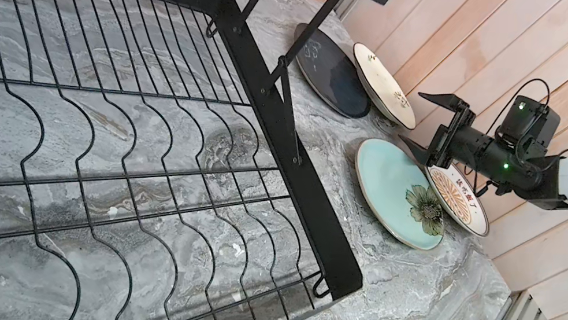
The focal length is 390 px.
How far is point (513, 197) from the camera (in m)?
0.80
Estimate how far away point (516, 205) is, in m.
0.80
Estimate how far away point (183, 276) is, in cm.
34.7
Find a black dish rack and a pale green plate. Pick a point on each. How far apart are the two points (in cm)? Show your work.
Black dish rack: at (158, 240), depth ≈ 34.8 cm
Pale green plate: at (389, 172), depth ≈ 66.5 cm
Gap across the image ≈ 25.7 cm
Depth gap = 66.5 - 34.8 = 31.7 cm
Distance = √(gap across the image² + depth gap²) = √(25.7² + 31.7²) = 40.8 cm
